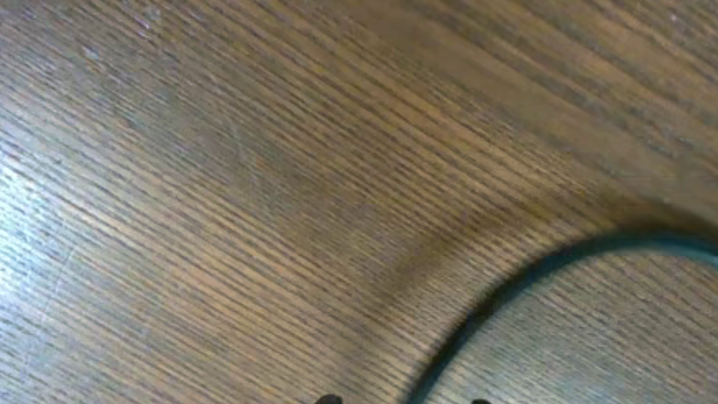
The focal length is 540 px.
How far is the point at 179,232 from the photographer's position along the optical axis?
0.13m

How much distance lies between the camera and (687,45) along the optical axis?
112mm

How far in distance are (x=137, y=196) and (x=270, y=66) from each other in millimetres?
43

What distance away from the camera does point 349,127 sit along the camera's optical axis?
0.12 m

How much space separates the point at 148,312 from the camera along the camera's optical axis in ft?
0.44

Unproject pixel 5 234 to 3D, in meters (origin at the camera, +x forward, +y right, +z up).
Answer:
(0.134, -0.083, -0.008)

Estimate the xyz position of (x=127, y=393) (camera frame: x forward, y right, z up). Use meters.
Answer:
(0.137, -0.058, -0.048)

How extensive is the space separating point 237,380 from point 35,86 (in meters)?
0.08

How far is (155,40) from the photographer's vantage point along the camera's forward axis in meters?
0.12

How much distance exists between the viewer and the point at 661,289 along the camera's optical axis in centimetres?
12.0

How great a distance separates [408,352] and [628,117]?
7.5 centimetres

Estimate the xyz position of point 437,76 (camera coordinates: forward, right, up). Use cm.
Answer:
(11.9, 1.8, 2.8)

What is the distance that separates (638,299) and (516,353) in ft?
0.10

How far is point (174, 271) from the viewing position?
131 millimetres

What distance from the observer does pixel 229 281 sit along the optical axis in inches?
5.13

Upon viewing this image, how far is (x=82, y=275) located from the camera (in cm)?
13.4

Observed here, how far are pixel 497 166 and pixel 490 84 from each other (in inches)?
0.72

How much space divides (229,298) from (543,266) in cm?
7.5
